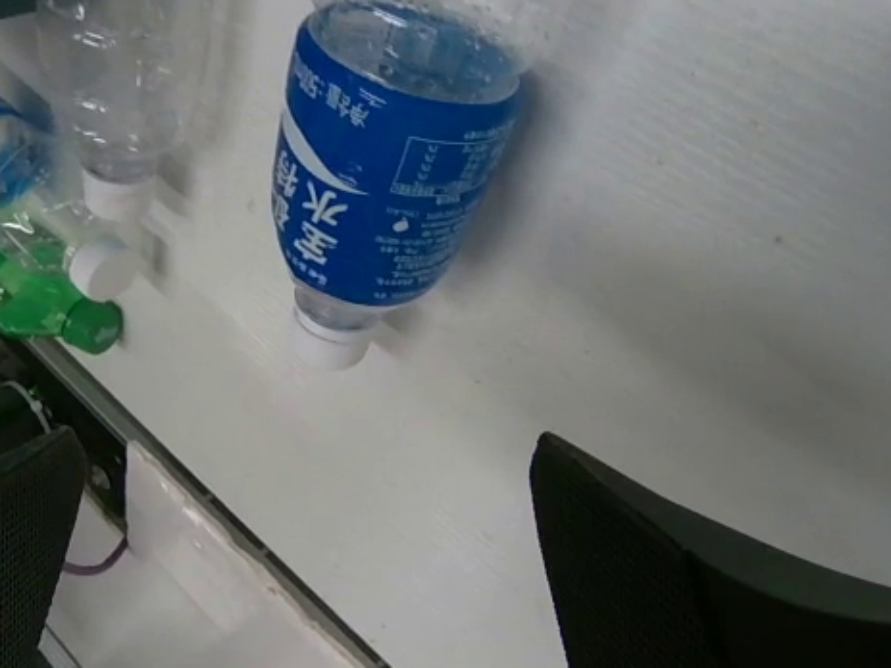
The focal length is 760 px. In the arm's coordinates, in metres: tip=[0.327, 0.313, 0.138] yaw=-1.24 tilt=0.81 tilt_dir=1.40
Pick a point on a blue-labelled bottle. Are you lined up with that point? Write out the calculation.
Blue-labelled bottle: at (416, 47)
Where the gripper would land if lowered vertically: (594, 267)
Gap right in the picture: about -0.037 m
Gap up in the picture: about 0.062 m
Picture right, in the arm's axes = (cos(yaw), sin(yaw)) = (cos(-1.24), sin(-1.24)) = (0.325, -0.946)
Picture up, in the arm's axes = (-sin(yaw), cos(yaw)) = (0.946, 0.325)
Move = gap right * picture right + gap up * picture up = -0.037 * (0.325, -0.946) + 0.062 * (0.946, 0.325) = (0.047, 0.055) m
Target = tip + move = (0.327, 0.313) + (0.047, 0.055) = (0.374, 0.368) m
Length of the move = sqrt(0.047^2 + 0.055^2) = 0.072 m
Lined up (within 0.02 m)? 0.072 >= 0.02, so no
